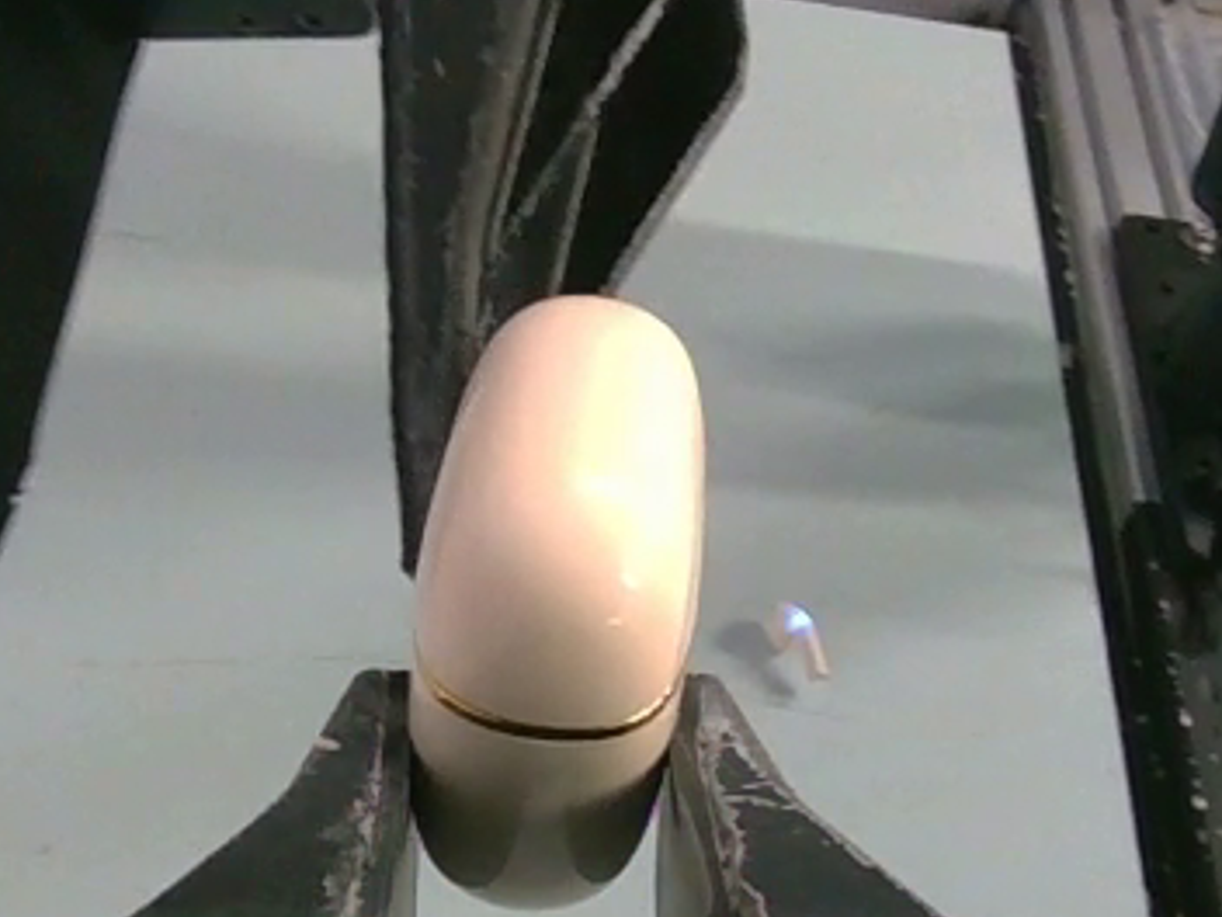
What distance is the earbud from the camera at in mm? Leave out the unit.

114

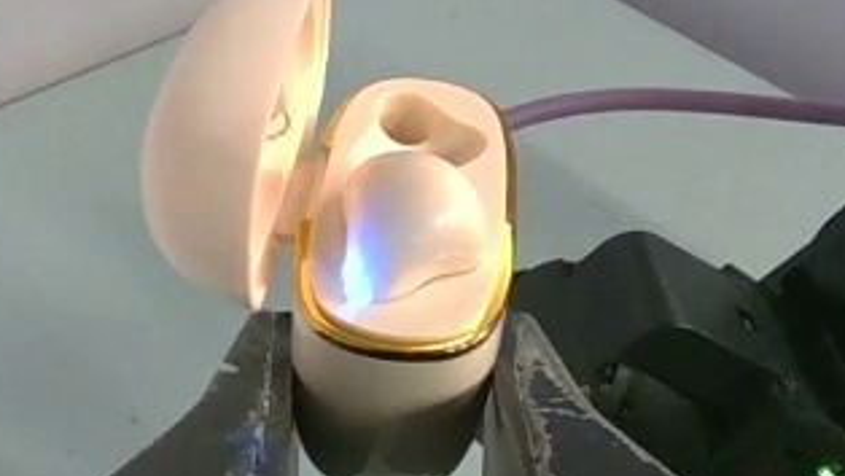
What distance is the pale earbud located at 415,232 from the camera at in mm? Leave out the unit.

118

